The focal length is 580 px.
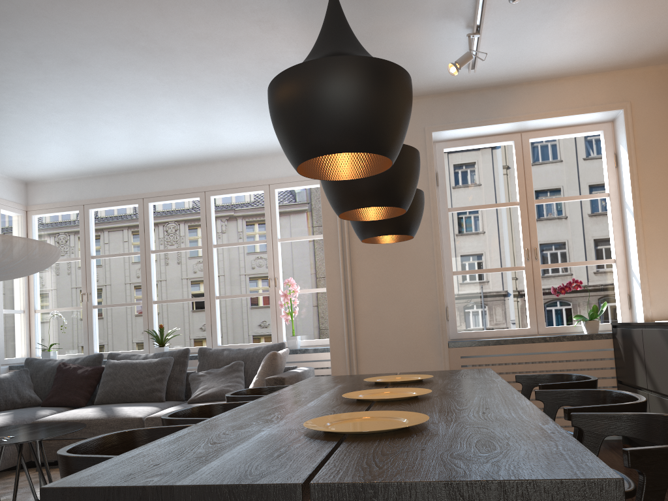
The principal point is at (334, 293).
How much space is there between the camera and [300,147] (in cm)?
153

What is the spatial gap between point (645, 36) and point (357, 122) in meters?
3.39

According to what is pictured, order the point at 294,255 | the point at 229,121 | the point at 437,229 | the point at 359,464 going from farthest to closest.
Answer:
the point at 294,255 → the point at 229,121 → the point at 437,229 → the point at 359,464

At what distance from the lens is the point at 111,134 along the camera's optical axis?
503cm

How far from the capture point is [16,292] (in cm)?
3847

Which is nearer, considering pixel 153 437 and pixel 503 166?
pixel 153 437

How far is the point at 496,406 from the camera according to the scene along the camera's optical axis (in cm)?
186

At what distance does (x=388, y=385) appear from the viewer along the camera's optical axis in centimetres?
286

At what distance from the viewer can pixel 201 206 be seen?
5.95 metres

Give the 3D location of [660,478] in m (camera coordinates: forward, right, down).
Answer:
(1.19, 0.67, 0.38)

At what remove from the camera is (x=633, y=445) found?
409 cm

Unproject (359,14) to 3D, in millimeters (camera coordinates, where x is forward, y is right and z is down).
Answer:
(3375, 147, -1633)

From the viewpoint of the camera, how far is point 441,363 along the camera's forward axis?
451 cm

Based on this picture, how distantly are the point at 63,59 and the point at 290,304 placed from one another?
278cm

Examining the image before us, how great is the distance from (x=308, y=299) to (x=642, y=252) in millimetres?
56132

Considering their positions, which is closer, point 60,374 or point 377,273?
point 377,273

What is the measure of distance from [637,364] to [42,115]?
474 centimetres

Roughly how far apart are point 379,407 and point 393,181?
2.73 ft

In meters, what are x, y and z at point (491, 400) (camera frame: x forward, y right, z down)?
(2.01, 0.55, 0.37)

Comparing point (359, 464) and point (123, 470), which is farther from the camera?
point (123, 470)

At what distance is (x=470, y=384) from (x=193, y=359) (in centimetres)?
357

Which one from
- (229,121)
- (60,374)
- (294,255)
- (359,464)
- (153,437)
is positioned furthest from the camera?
(294,255)

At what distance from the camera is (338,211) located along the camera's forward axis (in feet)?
7.46
